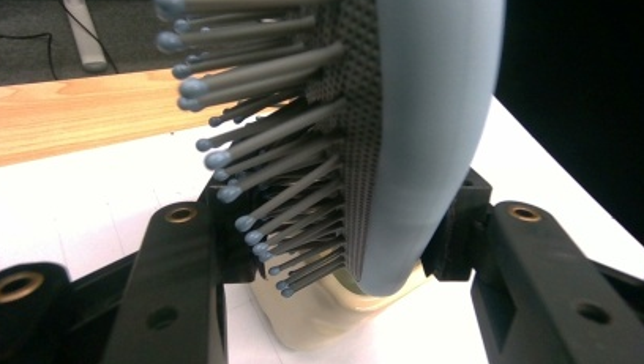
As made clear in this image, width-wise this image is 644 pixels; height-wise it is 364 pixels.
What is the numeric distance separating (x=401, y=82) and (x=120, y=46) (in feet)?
4.879

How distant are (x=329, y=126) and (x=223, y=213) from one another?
0.116 ft

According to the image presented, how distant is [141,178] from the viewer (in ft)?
0.821

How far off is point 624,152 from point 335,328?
79.2cm

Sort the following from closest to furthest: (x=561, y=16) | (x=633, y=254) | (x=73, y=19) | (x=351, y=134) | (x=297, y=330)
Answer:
(x=351, y=134) → (x=297, y=330) → (x=633, y=254) → (x=561, y=16) → (x=73, y=19)

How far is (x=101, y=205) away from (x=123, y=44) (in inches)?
50.56

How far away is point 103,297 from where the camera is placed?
69mm

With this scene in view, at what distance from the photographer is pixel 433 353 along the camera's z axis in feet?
0.792

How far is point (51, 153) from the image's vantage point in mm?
259

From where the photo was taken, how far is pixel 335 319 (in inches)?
5.83

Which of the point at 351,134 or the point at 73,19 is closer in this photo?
the point at 351,134

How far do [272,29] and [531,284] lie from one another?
6.4 centimetres

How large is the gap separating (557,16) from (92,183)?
1059 millimetres

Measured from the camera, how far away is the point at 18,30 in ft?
3.735

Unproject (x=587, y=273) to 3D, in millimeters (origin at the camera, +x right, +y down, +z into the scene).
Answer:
(49, 17, 63)

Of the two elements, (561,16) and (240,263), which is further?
(561,16)

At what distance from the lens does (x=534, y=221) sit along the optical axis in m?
0.078

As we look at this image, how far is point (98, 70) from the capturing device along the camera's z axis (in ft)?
3.753

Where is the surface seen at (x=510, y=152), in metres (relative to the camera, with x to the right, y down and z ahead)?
(0.221, -0.035, 0.403)

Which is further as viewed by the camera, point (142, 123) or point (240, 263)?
point (142, 123)

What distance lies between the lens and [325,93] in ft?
0.209

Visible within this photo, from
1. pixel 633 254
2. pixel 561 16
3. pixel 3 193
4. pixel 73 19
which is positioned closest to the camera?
pixel 3 193

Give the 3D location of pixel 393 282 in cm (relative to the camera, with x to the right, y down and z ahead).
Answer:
(1.9, 2.7, 9.3)
